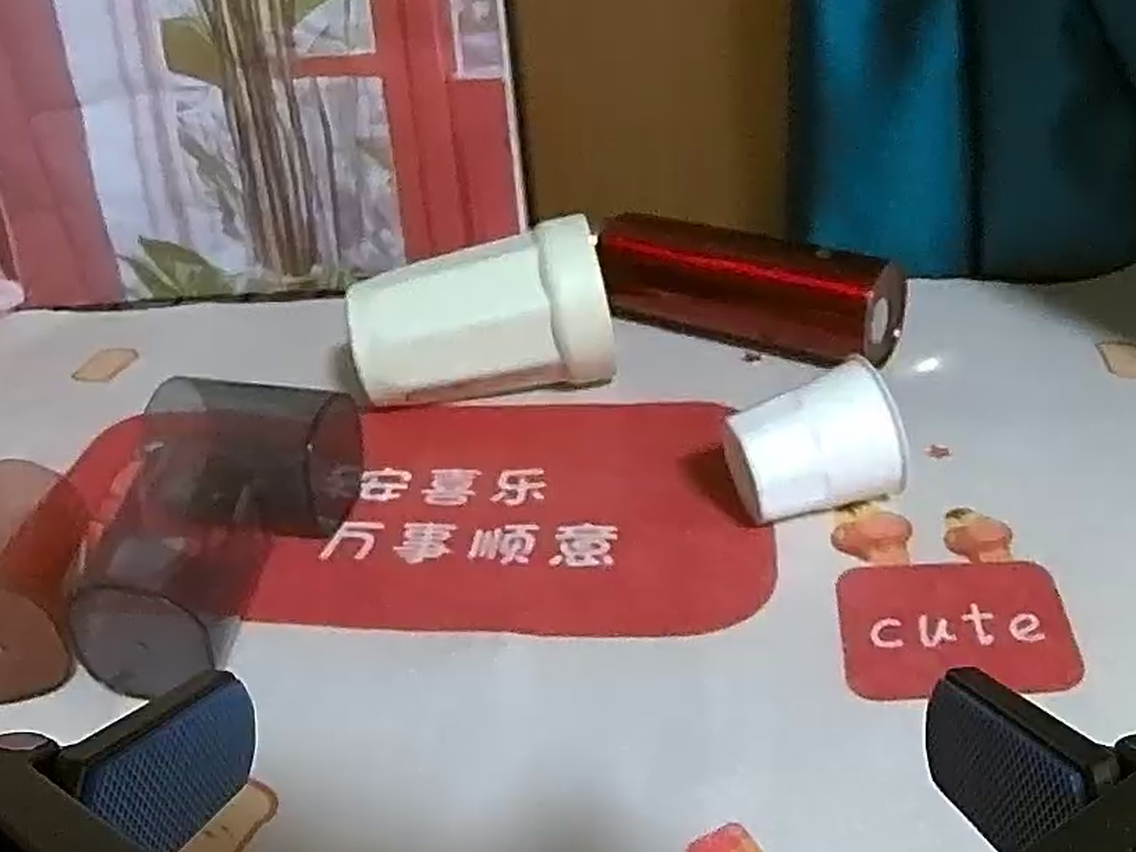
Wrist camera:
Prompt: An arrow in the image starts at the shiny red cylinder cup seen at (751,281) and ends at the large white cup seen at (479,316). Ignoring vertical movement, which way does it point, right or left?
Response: Left

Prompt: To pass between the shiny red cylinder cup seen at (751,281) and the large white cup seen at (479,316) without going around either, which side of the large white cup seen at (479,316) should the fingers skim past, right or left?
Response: Right

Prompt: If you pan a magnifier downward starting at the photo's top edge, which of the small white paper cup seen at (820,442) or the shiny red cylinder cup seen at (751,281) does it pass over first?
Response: The shiny red cylinder cup

